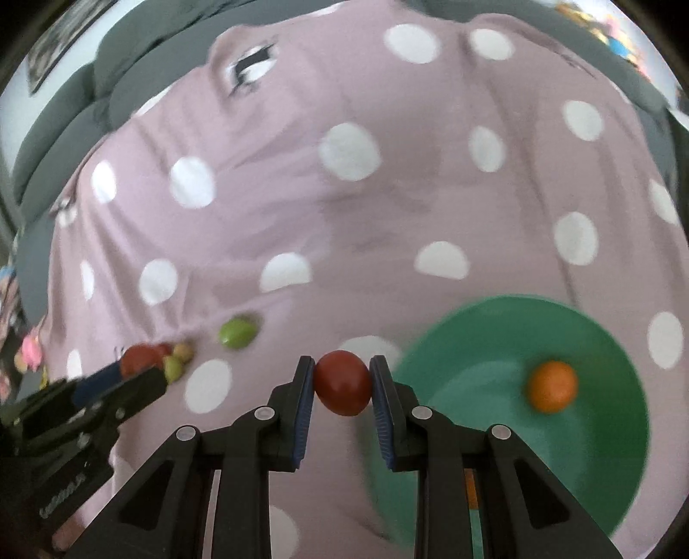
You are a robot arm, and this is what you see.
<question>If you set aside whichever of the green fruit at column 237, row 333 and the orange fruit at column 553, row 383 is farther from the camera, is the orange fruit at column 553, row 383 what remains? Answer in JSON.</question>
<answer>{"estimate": "yes"}</answer>
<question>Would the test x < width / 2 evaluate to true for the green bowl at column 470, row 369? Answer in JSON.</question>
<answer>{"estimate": "no"}</answer>
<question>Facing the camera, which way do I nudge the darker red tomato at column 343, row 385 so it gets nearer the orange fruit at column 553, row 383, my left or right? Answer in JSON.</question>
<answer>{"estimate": "left"}</answer>
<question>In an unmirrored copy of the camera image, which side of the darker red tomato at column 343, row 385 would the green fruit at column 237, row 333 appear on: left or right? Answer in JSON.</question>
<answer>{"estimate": "left"}</answer>
